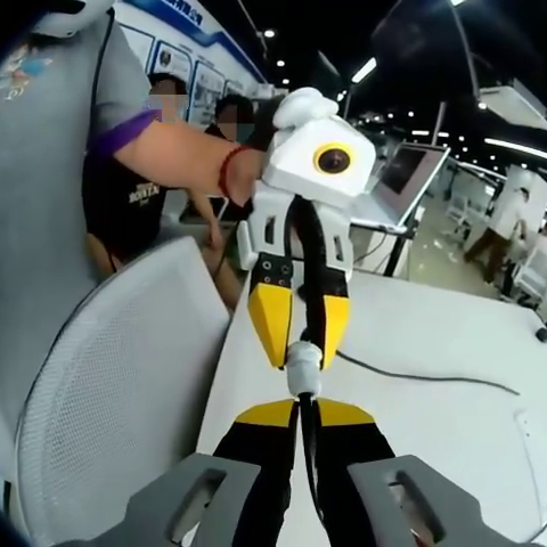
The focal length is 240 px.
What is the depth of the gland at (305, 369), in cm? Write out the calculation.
True size ~ 1.9 cm
Edges: (286, 369), (320, 369)
Size in the image = 320 - 286 = 34 px
Distance = focal length * true size / size in the image = 240 * 1.9 / 34 = 13.4 cm
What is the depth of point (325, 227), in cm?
18.5
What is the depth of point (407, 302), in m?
0.556
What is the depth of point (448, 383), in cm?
35.9
